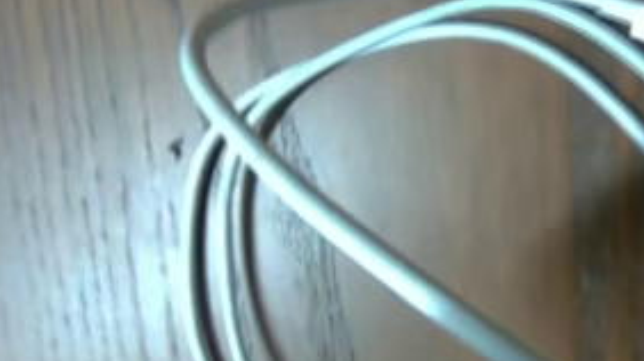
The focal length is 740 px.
1. From this vantage point, how far off is the surface at (574, 323)? I need it in cm.
14.5 cm
2. Let me check the distance from the surface at (642, 190) to the surface at (514, 28). I need it in cm.
4.0 cm
3. Need depth of the surface at (250, 357) from the camera. I need it in cm.
16.9 cm
4. How far does the surface at (642, 190) lie from the point of view of this shot? I need it in cm.
13.7 cm
